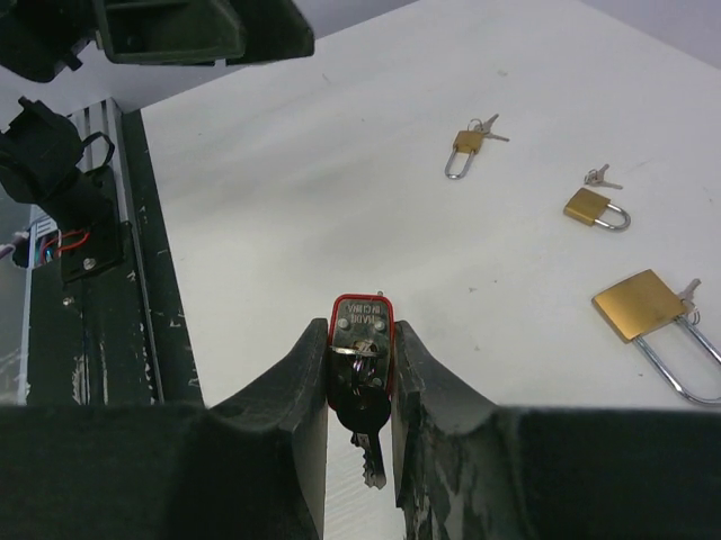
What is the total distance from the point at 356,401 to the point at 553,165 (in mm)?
455

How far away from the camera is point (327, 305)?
43.3 centimetres

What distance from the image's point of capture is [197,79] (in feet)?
2.555

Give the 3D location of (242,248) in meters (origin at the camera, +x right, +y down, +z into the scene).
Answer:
(-0.137, -0.031, 0.496)

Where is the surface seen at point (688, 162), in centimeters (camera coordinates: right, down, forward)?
(34.3, -11.9, 46.1)

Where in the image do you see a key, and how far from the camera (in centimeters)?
[363,414], 12.1 centimeters

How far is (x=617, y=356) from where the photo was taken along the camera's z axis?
357mm

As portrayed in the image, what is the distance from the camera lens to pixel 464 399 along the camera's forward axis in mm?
80

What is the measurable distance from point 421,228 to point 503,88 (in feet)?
0.871

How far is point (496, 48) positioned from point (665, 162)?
306 millimetres

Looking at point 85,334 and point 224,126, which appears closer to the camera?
point 85,334

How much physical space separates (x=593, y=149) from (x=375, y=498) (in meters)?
0.433

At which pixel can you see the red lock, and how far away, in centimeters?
(361, 321), 12.5 centimeters

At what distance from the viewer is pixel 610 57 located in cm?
58.8

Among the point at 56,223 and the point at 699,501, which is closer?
the point at 699,501

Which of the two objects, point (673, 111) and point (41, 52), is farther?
point (673, 111)

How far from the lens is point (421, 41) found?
69.2cm

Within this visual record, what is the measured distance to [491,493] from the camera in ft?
0.153

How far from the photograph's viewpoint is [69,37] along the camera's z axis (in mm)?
304
